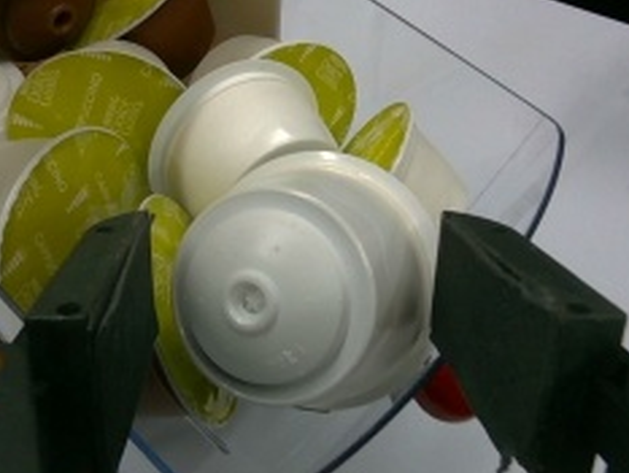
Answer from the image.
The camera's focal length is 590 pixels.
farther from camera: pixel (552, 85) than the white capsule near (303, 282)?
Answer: Yes.
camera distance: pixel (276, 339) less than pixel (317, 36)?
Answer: Yes.
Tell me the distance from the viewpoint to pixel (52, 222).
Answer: 12.6cm.
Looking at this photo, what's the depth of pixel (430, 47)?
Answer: 15.9cm.
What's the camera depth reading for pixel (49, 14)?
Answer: 14.8cm.
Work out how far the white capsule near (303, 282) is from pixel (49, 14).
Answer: 11.6cm.
